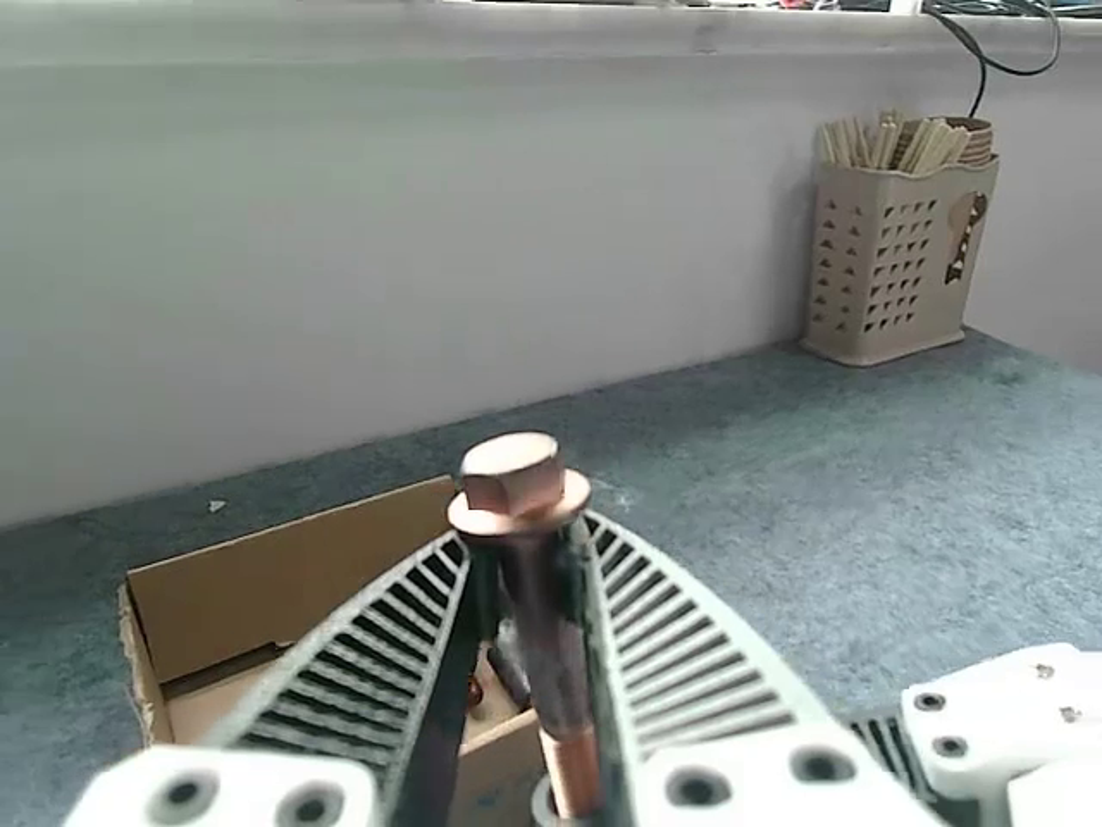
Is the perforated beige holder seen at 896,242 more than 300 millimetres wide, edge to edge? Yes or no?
no
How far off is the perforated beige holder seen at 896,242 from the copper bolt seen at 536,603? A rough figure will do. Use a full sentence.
The copper bolt seen at 536,603 and the perforated beige holder seen at 896,242 are 0.54 metres apart.
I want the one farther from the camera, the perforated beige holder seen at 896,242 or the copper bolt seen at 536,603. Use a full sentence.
When the perforated beige holder seen at 896,242 and the copper bolt seen at 536,603 are compared by camera distance, the farther is the perforated beige holder.
